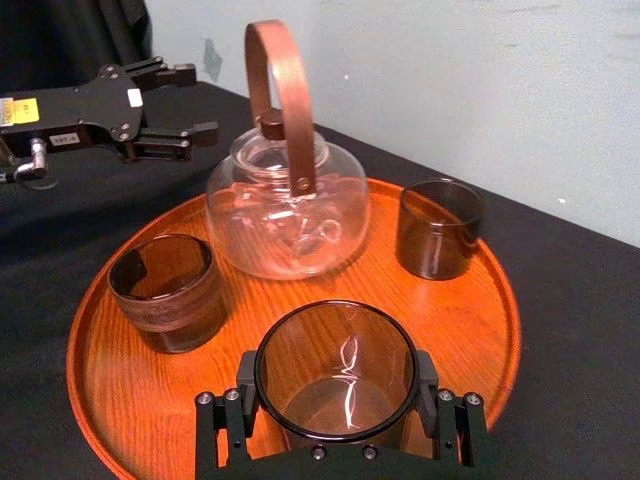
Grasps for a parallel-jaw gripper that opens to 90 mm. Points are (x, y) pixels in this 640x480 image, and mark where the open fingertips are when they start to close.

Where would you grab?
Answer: [[109, 320], [231, 270]]

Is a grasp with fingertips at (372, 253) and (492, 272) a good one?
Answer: No

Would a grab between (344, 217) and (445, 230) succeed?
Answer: No

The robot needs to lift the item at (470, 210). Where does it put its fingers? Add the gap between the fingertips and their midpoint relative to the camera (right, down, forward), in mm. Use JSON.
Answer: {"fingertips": [[385, 221], [491, 237]], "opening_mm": 87, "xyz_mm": [96, -14, 328]}

